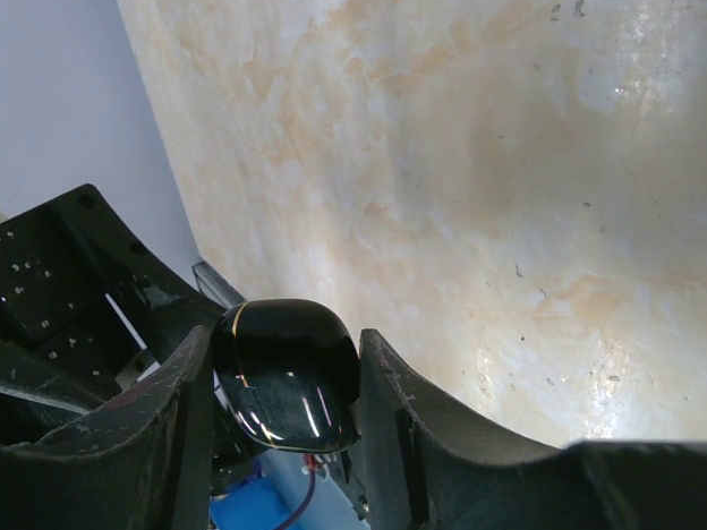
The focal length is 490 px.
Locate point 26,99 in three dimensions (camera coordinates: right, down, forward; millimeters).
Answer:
(-382, -194, 536)

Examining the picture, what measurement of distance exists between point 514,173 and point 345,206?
0.121 m

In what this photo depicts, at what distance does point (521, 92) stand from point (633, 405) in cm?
10.8

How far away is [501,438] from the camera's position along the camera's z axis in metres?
0.073

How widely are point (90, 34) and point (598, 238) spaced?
2.013 feet

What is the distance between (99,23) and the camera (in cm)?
55.2

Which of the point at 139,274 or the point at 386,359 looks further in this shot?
the point at 139,274

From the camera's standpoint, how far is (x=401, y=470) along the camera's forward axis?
7.3cm

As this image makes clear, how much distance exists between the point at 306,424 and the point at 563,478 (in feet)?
0.358

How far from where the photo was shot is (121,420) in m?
0.076

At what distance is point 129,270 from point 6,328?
0.175 ft

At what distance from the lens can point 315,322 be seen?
5.36 inches

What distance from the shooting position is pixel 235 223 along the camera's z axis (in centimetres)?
46.5

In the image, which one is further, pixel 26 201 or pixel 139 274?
pixel 26 201

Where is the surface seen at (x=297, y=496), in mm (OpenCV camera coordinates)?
(-84, 345, 719)

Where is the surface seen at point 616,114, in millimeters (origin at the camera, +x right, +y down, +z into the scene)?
(69, -40, 136)

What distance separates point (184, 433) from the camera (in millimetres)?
72

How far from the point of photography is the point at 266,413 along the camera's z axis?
138 millimetres

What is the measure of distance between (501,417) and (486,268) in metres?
0.077

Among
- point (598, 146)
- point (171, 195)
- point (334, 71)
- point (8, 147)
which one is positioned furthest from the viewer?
point (171, 195)

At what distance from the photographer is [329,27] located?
224 mm

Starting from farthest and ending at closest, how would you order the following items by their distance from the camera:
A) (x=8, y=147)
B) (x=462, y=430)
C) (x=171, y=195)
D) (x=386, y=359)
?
(x=171, y=195), (x=8, y=147), (x=386, y=359), (x=462, y=430)

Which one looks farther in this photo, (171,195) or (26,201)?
(171,195)
